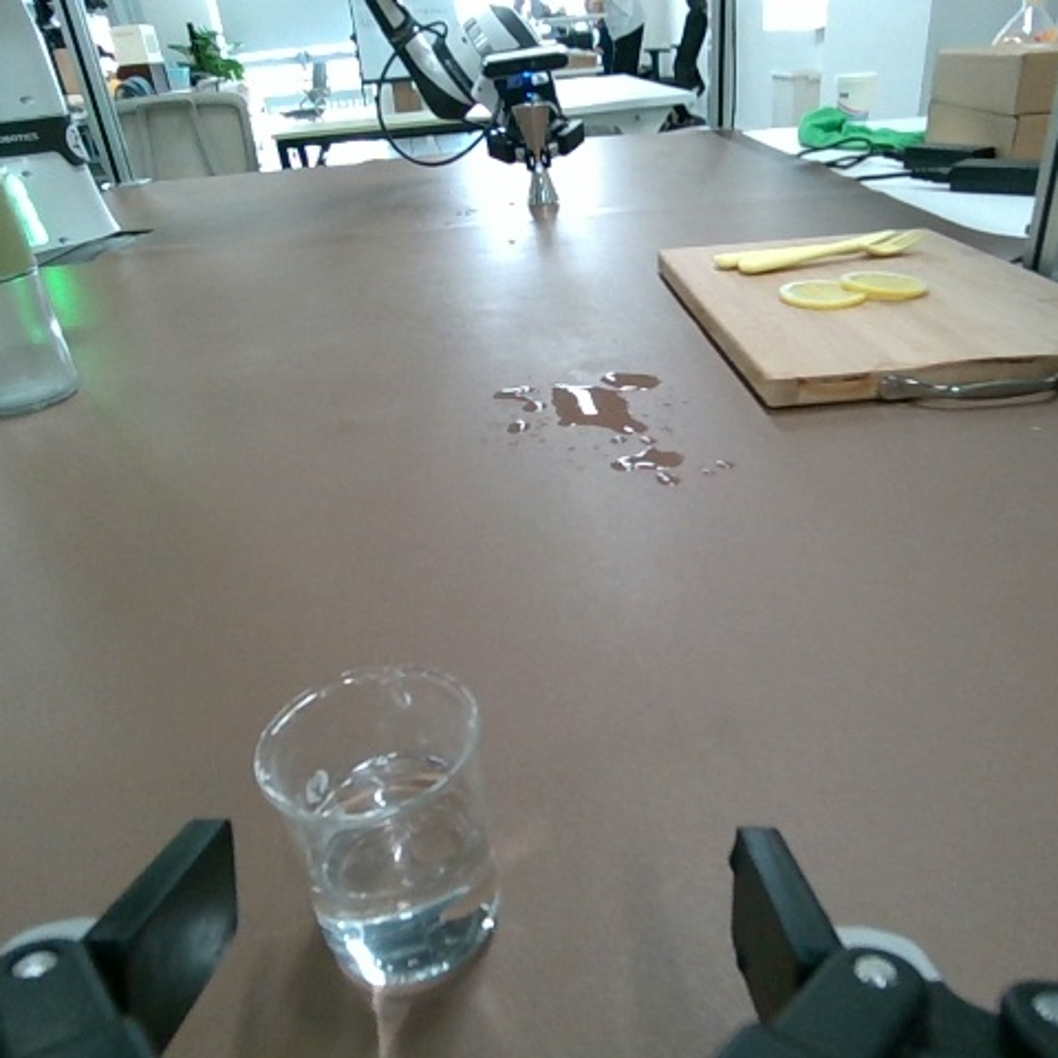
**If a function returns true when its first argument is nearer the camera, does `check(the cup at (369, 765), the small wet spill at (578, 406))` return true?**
Yes.

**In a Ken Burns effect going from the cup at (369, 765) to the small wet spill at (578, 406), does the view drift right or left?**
Right.

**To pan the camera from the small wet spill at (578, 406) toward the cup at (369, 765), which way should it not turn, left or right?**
Right.

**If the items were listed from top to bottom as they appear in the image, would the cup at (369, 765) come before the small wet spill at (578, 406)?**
No.

